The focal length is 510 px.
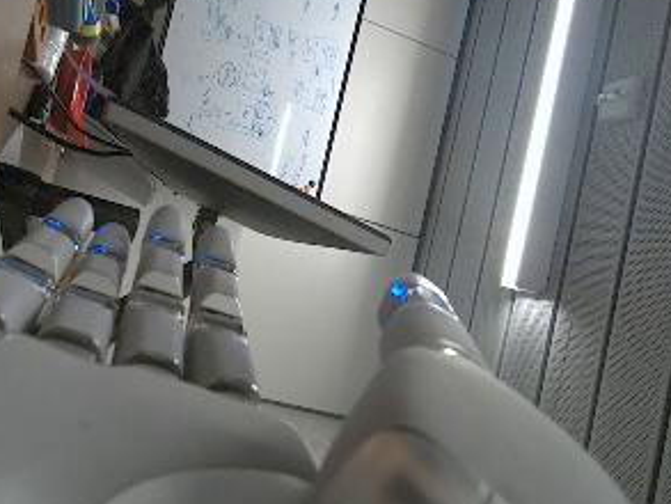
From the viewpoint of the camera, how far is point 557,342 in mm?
1813

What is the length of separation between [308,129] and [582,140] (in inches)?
38.86

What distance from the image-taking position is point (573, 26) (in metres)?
1.93

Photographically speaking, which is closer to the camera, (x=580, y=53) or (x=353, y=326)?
(x=580, y=53)

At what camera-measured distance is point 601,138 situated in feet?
6.09

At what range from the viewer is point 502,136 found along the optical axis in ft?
7.46

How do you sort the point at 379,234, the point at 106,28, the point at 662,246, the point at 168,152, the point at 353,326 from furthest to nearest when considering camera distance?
the point at 353,326, the point at 662,246, the point at 106,28, the point at 379,234, the point at 168,152

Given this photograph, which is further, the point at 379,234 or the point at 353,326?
the point at 353,326

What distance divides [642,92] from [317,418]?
1687mm

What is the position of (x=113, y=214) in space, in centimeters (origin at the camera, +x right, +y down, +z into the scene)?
(-23.9, -3.7, 50.8)

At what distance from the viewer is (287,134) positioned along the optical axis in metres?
2.09

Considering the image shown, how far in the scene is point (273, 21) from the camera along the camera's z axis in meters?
2.04

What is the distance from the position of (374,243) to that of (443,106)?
2.17 meters

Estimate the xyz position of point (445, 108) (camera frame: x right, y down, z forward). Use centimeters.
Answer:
(51.9, -66.4, 266.2)

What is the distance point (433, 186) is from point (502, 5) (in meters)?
0.81

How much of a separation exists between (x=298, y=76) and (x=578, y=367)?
139.4cm

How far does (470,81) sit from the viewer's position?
2556mm

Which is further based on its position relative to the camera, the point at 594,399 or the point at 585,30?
the point at 585,30

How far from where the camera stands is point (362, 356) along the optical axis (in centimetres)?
254.5

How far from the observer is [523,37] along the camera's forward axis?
2.31m

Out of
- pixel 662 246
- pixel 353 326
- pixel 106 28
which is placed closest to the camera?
pixel 106 28

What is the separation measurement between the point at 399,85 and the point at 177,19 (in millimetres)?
1136

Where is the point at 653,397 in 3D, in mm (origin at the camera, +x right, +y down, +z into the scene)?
(818, 355, 1517)
